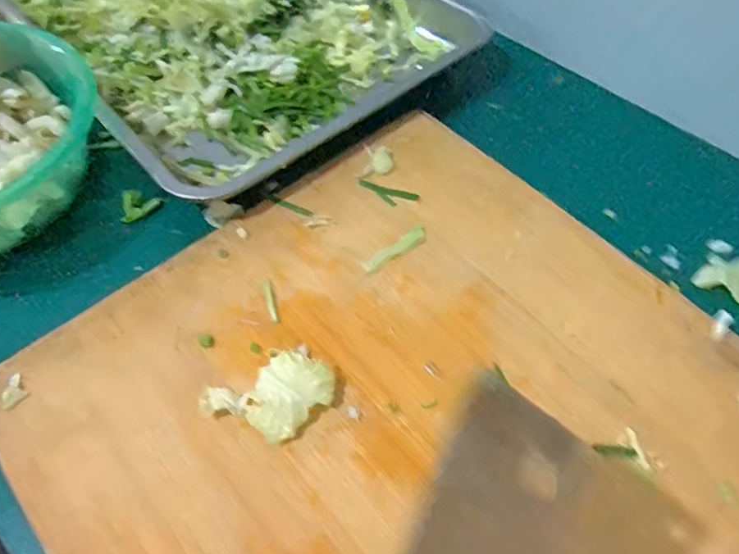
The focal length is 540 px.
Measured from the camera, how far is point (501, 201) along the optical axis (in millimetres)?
427

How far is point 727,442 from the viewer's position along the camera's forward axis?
0.331 meters

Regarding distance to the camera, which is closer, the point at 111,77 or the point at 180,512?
the point at 180,512

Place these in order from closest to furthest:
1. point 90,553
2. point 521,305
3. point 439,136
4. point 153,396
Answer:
point 90,553 < point 153,396 < point 521,305 < point 439,136

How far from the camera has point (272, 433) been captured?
31.9 cm

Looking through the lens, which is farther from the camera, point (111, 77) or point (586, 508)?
point (111, 77)

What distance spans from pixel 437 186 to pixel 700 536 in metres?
0.285

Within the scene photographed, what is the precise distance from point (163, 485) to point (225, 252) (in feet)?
0.536

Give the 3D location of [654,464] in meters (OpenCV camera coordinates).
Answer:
(0.166, 0.110, 0.320)

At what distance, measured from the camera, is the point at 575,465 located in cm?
32.2

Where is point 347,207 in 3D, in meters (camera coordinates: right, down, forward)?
(-0.018, -0.054, 0.424)

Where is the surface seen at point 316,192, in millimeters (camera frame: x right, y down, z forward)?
(-43, -66, 430)

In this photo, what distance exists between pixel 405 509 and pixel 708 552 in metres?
0.164

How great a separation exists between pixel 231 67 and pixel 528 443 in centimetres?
40.5

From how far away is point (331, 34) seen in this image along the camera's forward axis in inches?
20.97

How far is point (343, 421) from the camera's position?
1.085 ft

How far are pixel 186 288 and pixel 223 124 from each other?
18.1cm

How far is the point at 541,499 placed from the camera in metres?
0.313

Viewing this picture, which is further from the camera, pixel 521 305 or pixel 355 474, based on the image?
pixel 521 305

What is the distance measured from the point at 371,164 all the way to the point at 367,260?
9.3cm

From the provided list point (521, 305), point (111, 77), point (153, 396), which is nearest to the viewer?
point (153, 396)

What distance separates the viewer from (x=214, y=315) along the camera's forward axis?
37.3 centimetres

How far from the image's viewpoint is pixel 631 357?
14.43 inches
